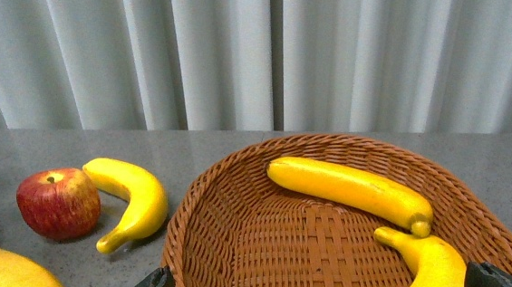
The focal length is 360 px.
Q1. Compared with the oval woven wicker basket at [282, 272], is the table banana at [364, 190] further right or left in the photo?
a) left b) right
A1. b

Q2. Down or up in the picture: which way must the table banana go to end up at the oval woven wicker basket at [282, 272]?
a) up b) down
A2. b

Q3. Would you say the table banana is narrower than 0.071 m?
a) No b) Yes
A3. b

